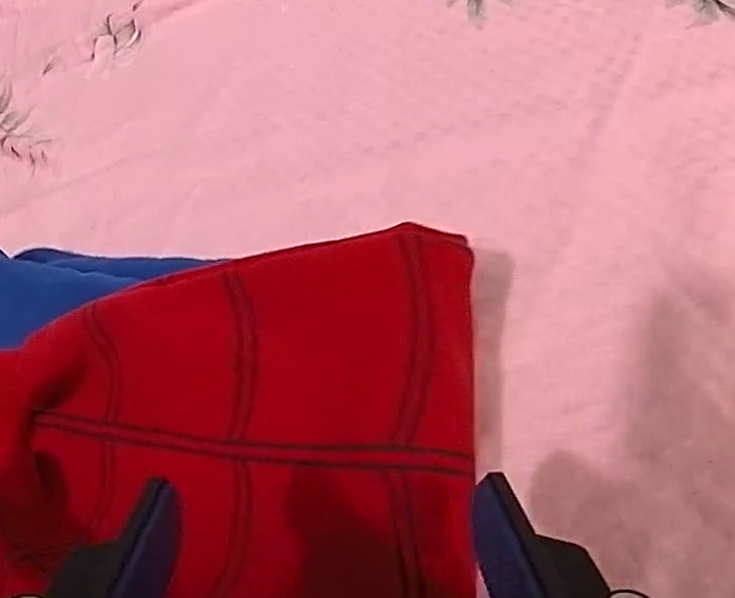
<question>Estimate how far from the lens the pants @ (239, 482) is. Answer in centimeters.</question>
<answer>15.1 centimeters</answer>
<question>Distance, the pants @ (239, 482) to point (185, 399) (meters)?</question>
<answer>0.029 meters</answer>
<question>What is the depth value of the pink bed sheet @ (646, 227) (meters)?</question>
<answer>0.178 meters</answer>
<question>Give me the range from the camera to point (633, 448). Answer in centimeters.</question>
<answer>14.5 centimeters</answer>
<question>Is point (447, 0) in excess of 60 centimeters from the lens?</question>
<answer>No</answer>
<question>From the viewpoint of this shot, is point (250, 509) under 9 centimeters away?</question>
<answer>No</answer>
